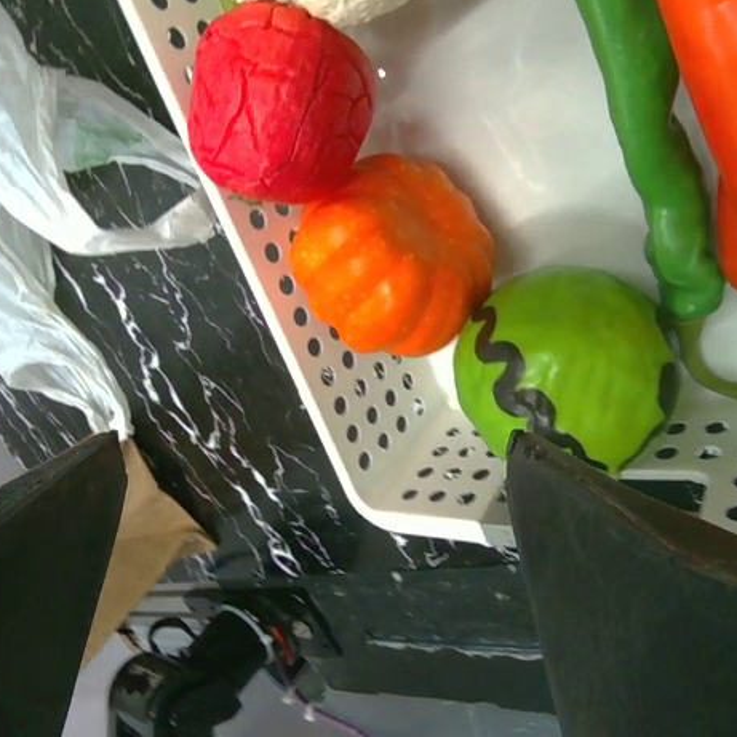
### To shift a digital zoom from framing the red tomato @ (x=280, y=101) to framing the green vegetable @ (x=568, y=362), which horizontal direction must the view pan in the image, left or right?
right

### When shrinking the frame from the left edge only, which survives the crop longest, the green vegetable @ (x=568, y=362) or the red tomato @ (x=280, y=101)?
the green vegetable

